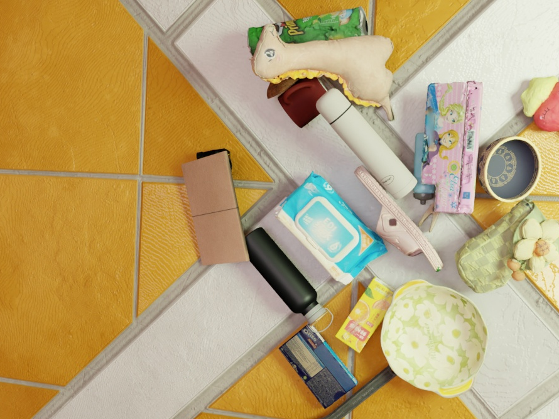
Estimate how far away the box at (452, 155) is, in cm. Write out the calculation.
Endpoints: (454, 82), (447, 213)
Physical span ≈ 23.0 cm
Apparent span = √((454 − 447)² + (213 − 82)²) = 131 px
Focal length ≈ 580 px
Distance = focal length × physical span / apparent span = 580 × 23.0 / 131 = 101.8 cm
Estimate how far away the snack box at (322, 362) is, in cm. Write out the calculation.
Endpoints: (295, 334), (342, 396)
Physical span ≈ 15.0 cm
Apparent span = √((342 − 295)² + (396 − 334)²) = 78 px
Distance = focal length × physical span / apparent span = 580 × 15.0 / 78 = 111.5 cm
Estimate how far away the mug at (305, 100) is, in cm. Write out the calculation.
Endpoints: (287, 114), (323, 85)
Physical span ≈ 8.5 cm
Apparent span = √((323 − 287)² + (114 − 85)²) = 46 px
Distance = focal length × physical span / apparent span = 580 × 8.5 / 46 = 107.2 cm
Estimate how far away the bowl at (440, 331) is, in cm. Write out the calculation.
Endpoints: (438, 285), (438, 395)
Physical span ≈ 20.0 cm
Apparent span = 395 − 285 = 110 px
Distance = focal length × physical span / apparent span = 580 × 20.0 / 110 = 105.5 cm
